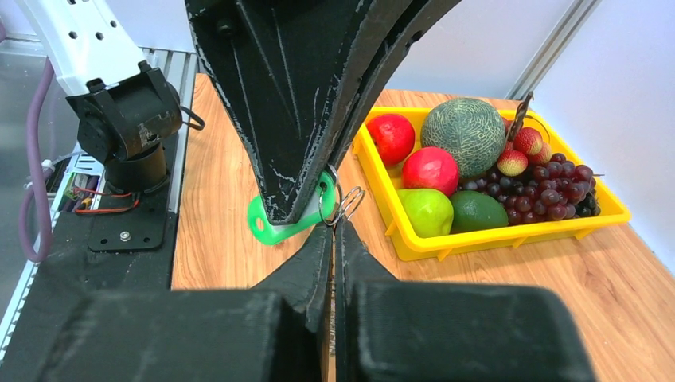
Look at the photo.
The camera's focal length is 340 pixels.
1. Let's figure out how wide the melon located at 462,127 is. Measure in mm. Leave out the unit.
114
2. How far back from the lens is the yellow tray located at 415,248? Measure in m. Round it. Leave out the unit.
0.38
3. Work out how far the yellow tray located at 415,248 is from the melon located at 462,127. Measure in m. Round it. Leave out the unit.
0.19
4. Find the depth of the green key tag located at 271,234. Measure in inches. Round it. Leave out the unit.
6
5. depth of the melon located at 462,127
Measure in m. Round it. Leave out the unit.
0.46
